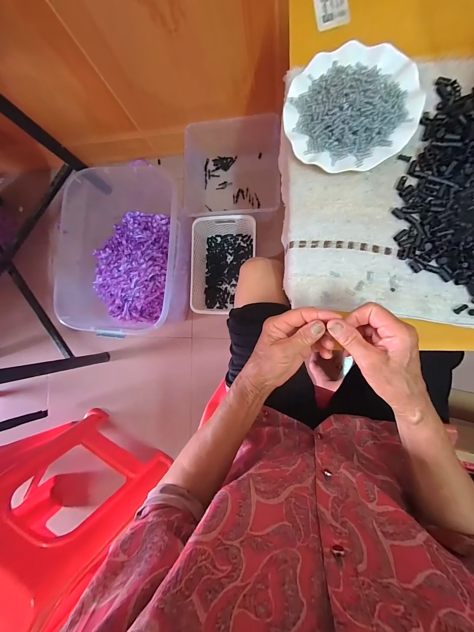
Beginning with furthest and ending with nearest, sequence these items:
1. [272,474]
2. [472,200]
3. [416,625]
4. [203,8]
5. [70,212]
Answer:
[70,212], [203,8], [472,200], [272,474], [416,625]

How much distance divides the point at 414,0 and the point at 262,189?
555mm

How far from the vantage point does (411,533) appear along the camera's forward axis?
25.1 centimetres

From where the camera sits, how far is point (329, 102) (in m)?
0.358

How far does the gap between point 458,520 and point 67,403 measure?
118.3 centimetres

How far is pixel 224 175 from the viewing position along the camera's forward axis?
3.050 feet

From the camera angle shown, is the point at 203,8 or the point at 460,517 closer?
the point at 460,517

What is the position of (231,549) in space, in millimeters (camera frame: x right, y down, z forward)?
(-5, 208, 228)

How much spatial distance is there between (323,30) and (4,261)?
1097mm

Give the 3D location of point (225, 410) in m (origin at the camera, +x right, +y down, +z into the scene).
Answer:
(-0.016, 0.130, 0.350)

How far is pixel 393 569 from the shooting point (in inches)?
9.00

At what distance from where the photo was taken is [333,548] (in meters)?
0.228

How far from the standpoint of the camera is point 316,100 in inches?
14.58

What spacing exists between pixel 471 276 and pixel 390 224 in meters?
0.125

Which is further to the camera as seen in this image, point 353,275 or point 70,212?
point 70,212

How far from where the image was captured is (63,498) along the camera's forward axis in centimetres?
94.0

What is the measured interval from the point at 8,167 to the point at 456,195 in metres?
1.512

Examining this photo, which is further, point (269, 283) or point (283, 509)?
point (269, 283)

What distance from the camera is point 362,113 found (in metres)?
0.348

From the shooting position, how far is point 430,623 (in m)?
0.193

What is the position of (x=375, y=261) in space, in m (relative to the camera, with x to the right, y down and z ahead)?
(0.203, -0.079, 0.375)

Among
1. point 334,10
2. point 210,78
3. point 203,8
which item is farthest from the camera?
point 210,78

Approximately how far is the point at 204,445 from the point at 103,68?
900mm
